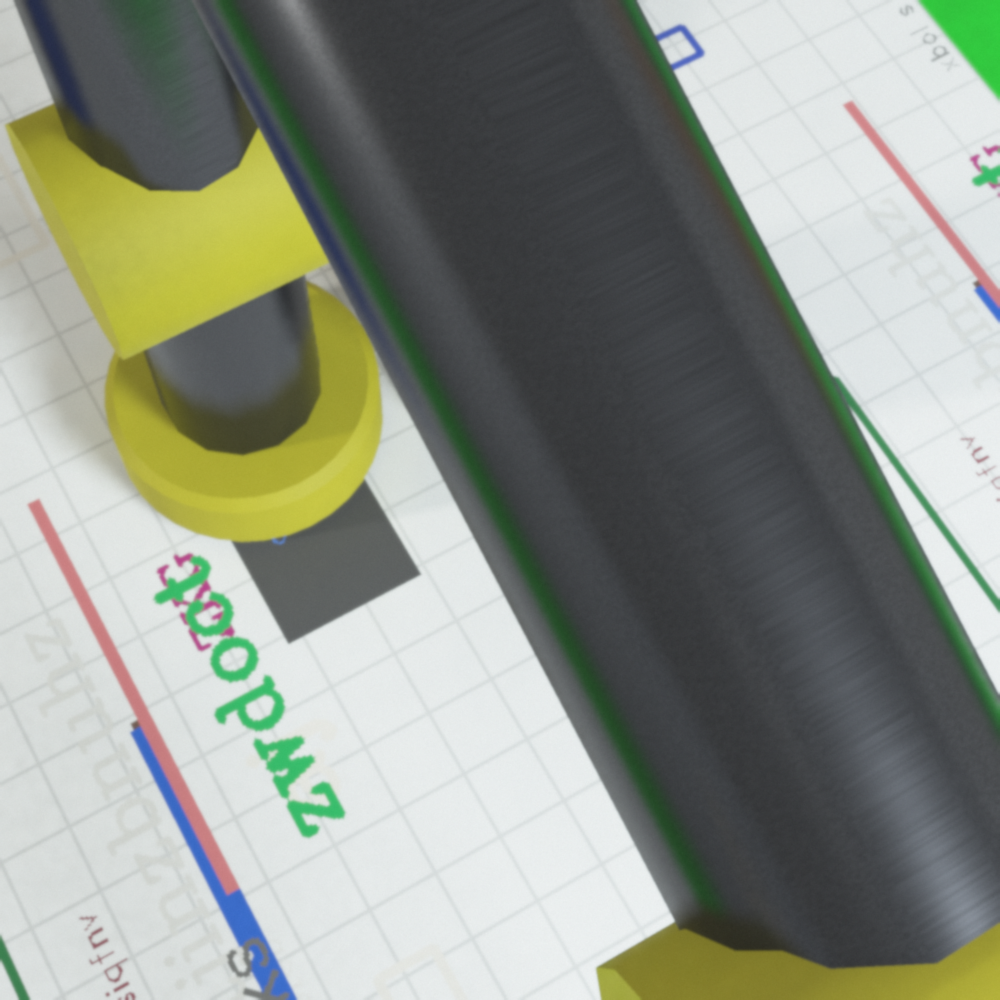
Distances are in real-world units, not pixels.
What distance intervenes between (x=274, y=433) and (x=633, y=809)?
41.3 centimetres

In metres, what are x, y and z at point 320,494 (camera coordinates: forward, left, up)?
(0.678, 0.066, 0.002)

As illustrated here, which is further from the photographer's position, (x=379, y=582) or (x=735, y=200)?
(x=379, y=582)

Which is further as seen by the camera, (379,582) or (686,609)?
(379,582)

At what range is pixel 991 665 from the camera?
26.80 inches

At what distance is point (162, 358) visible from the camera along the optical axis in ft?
2.028

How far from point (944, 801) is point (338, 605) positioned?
0.449 m

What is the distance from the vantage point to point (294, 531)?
0.694m

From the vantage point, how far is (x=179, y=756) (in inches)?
26.12

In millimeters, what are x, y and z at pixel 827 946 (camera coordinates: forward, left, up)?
(255, -45, -62)

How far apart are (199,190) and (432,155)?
28.8cm

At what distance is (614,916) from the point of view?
64.2 centimetres

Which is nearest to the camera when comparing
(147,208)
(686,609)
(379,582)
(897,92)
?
(686,609)

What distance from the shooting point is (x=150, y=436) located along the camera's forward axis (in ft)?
2.217

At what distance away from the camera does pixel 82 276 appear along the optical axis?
55.2cm

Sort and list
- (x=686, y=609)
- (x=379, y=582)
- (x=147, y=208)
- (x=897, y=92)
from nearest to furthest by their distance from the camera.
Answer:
(x=686, y=609) → (x=147, y=208) → (x=379, y=582) → (x=897, y=92)

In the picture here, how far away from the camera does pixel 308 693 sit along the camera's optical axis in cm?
67.3

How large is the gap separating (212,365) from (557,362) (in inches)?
14.63

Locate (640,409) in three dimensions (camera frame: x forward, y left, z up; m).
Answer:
(0.252, -0.019, 0.012)

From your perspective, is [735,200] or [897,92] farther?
[897,92]

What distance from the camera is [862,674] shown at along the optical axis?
254 mm

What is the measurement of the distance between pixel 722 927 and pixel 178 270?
32.4cm

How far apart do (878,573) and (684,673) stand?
3.1cm
